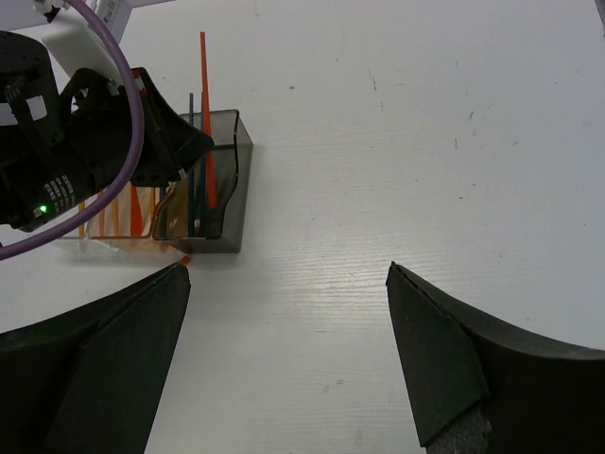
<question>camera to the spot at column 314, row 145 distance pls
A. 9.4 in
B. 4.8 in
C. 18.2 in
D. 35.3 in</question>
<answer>C.</answer>
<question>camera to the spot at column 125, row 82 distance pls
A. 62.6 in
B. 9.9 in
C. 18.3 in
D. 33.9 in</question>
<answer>B.</answer>
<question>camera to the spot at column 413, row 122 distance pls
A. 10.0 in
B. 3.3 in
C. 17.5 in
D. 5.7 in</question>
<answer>C.</answer>
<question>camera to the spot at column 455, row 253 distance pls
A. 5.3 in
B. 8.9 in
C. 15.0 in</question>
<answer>C.</answer>
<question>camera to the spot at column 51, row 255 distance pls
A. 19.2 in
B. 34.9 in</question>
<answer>A.</answer>
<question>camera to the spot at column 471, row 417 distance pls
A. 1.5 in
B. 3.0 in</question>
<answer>B.</answer>
